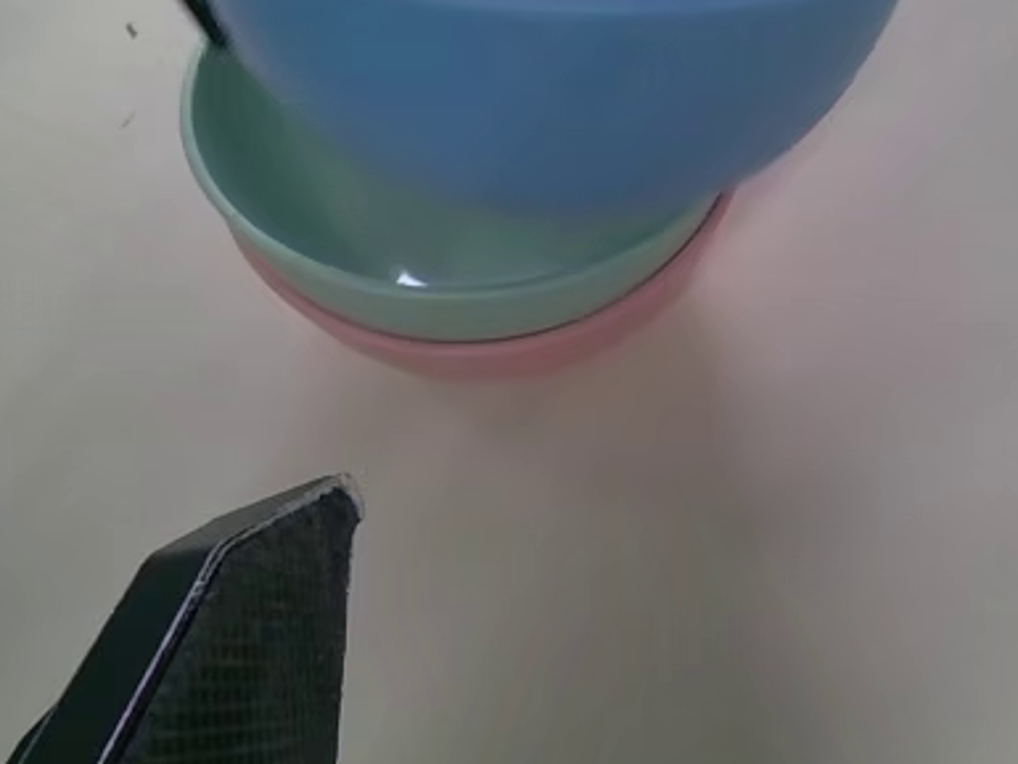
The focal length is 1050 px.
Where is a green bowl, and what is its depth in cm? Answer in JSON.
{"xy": [390, 257], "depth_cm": 27.6}
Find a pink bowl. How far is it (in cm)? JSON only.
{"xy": [548, 350], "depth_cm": 25.5}
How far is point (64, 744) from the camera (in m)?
0.062
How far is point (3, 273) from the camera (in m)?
0.278
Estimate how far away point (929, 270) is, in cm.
29.3
